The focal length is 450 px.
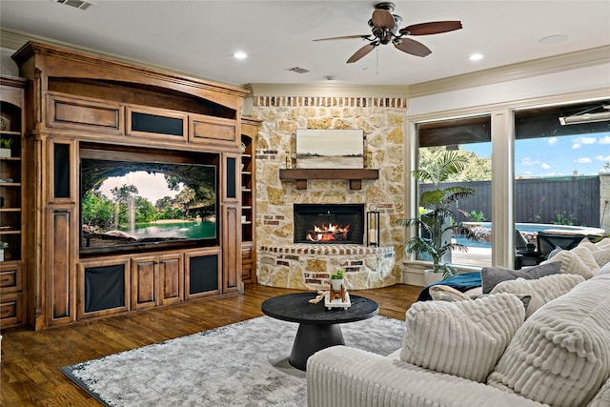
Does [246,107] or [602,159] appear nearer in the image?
[602,159]

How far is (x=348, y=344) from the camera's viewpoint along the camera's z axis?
3.64 meters

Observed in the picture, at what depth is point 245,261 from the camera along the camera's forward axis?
627 cm

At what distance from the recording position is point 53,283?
13.7ft

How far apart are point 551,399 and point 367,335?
2.83 metres

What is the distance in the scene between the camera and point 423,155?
6.42 metres

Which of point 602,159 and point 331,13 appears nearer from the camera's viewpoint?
point 331,13

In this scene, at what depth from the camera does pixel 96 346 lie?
12.0ft

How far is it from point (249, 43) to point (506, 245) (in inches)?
150

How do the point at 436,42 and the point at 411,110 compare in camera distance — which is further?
the point at 411,110

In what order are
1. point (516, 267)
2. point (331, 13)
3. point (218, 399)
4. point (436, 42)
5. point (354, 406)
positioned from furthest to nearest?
point (516, 267), point (436, 42), point (331, 13), point (218, 399), point (354, 406)

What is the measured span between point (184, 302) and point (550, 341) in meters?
4.52

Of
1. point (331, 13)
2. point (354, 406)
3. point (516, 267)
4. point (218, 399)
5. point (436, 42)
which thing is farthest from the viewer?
point (516, 267)

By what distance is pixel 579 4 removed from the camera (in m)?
3.71

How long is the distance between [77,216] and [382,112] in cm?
413

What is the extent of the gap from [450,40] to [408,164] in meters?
2.15

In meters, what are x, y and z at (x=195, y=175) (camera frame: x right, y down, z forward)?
(-1.32, -0.33, 5.43)

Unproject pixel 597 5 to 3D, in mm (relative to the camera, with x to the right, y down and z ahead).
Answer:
(2420, -1643, 3732)

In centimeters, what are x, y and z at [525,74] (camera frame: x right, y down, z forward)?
(260, -152, 531)

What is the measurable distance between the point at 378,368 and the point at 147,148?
438 centimetres

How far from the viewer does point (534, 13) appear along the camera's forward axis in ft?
12.8

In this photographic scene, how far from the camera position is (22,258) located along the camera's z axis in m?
4.25

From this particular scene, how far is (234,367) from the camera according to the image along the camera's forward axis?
3160 millimetres
